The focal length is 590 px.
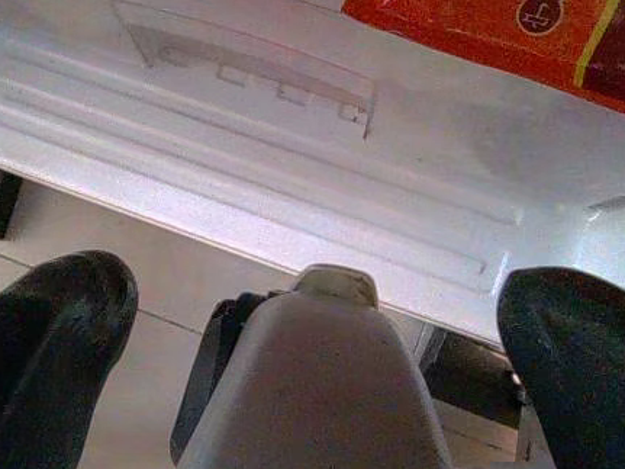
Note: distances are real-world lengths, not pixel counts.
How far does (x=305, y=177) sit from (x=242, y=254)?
0.240 feet

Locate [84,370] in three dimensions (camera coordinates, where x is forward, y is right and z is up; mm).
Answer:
(82, -33, -20)

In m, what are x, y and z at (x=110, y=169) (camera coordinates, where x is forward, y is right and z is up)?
(0.417, -0.149, 0.048)

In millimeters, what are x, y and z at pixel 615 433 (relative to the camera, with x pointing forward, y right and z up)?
(76, 38, -25)

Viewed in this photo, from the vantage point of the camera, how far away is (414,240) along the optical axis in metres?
0.415

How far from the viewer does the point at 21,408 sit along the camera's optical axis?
0.061 meters

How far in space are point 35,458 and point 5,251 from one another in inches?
22.55

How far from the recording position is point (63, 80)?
40.7cm

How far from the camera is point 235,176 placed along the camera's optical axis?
40.9 cm

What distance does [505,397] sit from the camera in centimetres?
50.1

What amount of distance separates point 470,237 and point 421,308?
61mm

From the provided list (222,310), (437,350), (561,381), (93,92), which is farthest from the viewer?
(437,350)

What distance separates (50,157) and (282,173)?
0.586 feet

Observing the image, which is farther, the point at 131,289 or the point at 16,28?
the point at 16,28

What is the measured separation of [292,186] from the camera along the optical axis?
1.343 ft

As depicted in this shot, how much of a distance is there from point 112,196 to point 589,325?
392mm

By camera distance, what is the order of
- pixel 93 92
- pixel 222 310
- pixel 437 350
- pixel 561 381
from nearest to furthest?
pixel 561 381, pixel 222 310, pixel 93 92, pixel 437 350

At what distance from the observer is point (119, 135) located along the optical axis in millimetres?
407

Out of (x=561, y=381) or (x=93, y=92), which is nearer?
(x=561, y=381)

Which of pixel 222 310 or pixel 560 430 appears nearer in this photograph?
pixel 560 430

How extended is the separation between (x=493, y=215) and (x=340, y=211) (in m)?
0.104

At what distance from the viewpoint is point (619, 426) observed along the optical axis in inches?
2.96

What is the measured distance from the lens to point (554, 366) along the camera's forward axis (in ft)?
0.295
